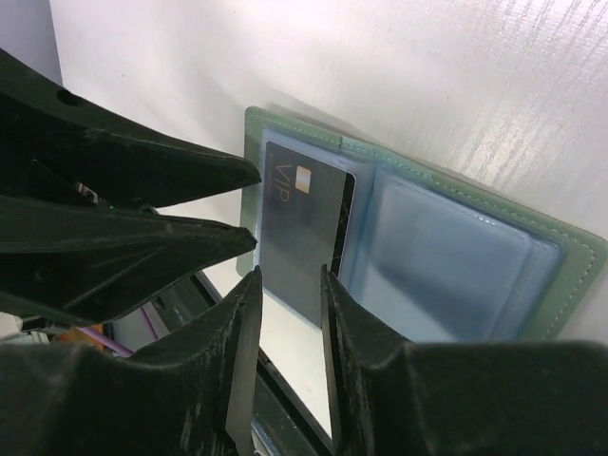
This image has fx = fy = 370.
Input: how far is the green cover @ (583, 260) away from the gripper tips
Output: The gap is 97 millimeters.
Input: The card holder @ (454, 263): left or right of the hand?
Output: For the card holder @ (454, 263), it's right.
